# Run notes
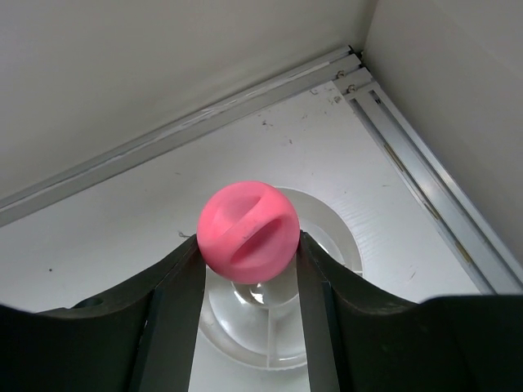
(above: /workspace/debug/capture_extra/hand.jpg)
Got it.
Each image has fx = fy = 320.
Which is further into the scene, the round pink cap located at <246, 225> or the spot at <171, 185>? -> The spot at <171, 185>
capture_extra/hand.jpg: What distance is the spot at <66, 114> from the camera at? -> 0.363 m
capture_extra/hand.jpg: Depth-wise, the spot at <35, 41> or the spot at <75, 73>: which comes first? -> The spot at <35, 41>
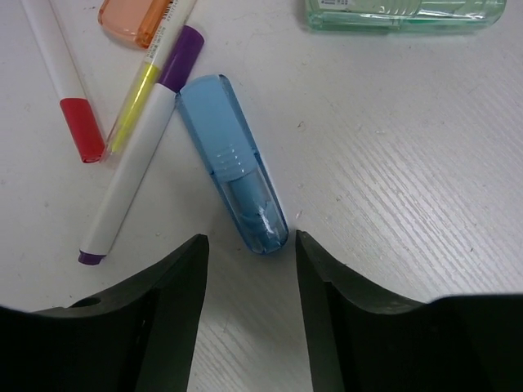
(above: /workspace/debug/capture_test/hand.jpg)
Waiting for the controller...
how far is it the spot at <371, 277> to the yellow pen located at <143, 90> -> 0.139 m
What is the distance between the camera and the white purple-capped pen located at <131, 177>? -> 0.155 m
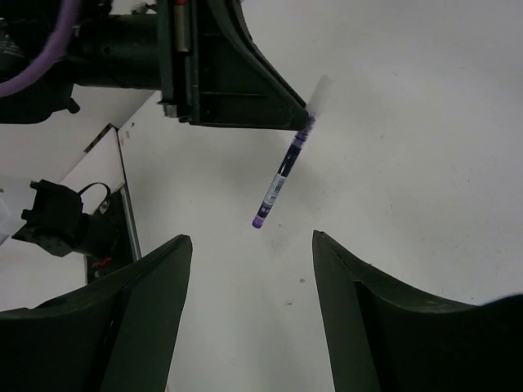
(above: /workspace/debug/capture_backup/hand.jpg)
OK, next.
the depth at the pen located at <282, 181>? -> 0.263 m
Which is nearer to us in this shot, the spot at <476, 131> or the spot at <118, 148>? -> The spot at <476, 131>
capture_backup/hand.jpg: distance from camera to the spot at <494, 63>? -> 0.308 m
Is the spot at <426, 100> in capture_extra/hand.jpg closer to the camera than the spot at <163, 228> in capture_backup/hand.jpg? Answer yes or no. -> Yes
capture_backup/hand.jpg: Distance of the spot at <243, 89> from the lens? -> 0.236 m
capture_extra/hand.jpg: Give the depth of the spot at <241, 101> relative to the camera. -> 0.448 m
